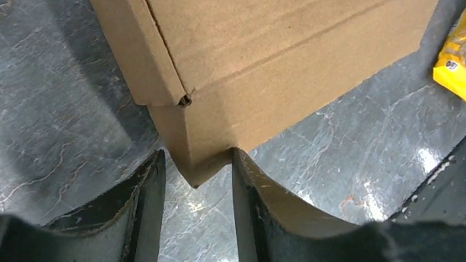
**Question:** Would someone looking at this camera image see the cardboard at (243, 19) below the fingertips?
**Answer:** No.

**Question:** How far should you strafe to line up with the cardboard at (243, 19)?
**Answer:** Right by 1.8 centimeters.

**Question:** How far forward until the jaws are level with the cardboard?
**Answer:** 2.7 centimeters.

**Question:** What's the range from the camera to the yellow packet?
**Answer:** 25.7 centimeters.

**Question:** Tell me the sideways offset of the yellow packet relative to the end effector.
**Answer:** Right by 19.9 centimeters.

